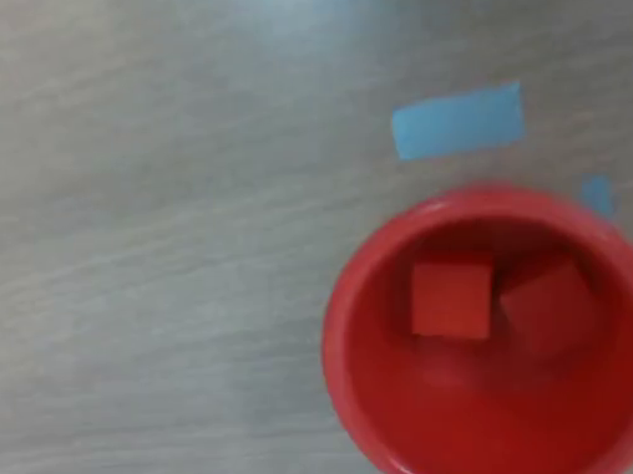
I'm trying to tell which is farther from the camera, the spot at pixel x=175, y=351 or the spot at pixel x=631, y=381. Reply in plain English.
=> The spot at pixel x=175, y=351 is deeper.
I'm trying to tell which is farther from the camera, the spot at pixel x=115, y=399 or the spot at pixel x=369, y=88. Reply in plain English.
=> The spot at pixel x=115, y=399 is deeper.
I'm trying to tell which is farther from the camera, the spot at pixel x=262, y=397 or the spot at pixel x=542, y=184. Reply in plain English.
=> The spot at pixel x=262, y=397 is deeper.
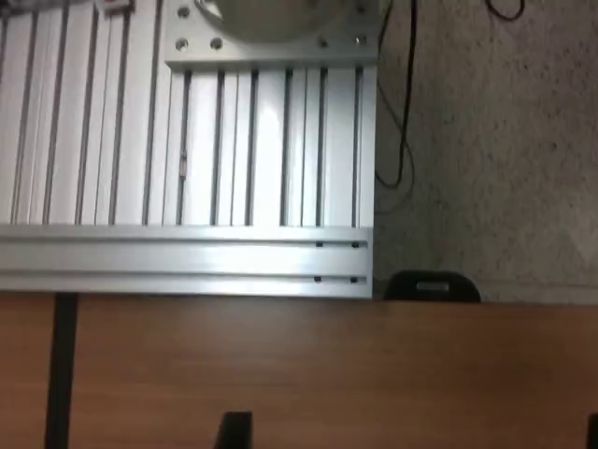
I'm trying to tell which is farther from the camera, the spot at pixel x=286, y=290 or the spot at pixel x=489, y=142. Reply in plain English.
=> The spot at pixel x=489, y=142 is deeper.
I'm trying to tell which is farther from the camera, the spot at pixel x=249, y=99 or the spot at pixel x=541, y=206. Reply in plain English.
=> The spot at pixel x=541, y=206 is deeper.
